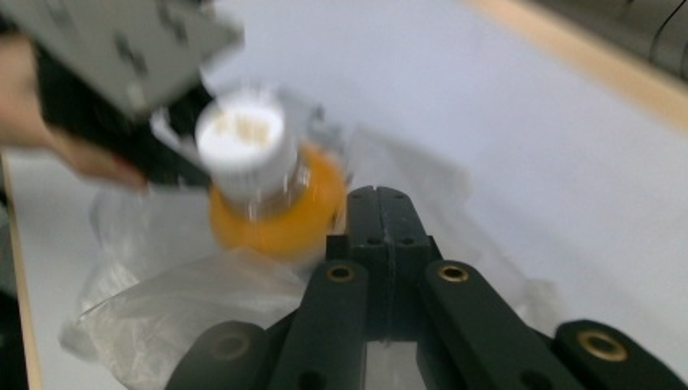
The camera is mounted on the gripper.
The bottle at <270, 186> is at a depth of 0.15 meters.
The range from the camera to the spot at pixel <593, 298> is 0.22 meters.
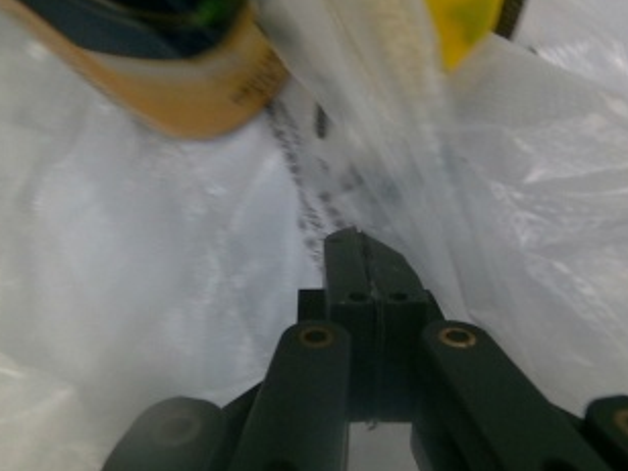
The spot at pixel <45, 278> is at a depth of 0.15 meters.
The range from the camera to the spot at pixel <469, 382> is 0.06 meters.
